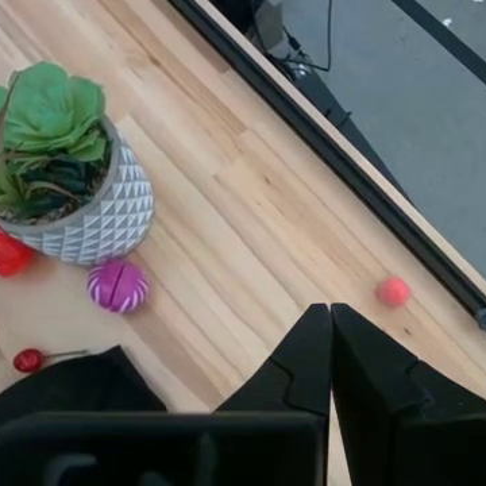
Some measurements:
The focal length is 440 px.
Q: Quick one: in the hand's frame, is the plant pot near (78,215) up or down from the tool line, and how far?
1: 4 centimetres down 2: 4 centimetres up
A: 1
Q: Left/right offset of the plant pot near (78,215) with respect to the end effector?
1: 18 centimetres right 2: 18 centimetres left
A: 2
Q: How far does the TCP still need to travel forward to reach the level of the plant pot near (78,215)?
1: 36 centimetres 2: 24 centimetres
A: 2
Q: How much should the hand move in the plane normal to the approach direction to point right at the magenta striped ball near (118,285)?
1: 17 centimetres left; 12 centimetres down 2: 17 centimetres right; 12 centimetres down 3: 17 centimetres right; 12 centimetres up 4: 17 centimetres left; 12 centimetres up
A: 1
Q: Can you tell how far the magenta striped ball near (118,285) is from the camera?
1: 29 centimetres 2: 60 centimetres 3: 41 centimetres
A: 3
